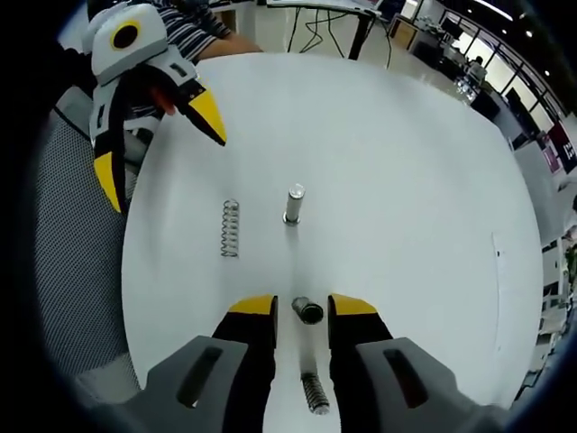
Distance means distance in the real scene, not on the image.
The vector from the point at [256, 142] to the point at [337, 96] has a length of 17 cm.
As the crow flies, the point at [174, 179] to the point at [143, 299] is 14 cm.
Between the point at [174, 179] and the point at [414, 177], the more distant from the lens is the point at [414, 177].
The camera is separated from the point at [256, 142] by 22 cm.
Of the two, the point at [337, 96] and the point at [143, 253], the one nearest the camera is the point at [143, 253].
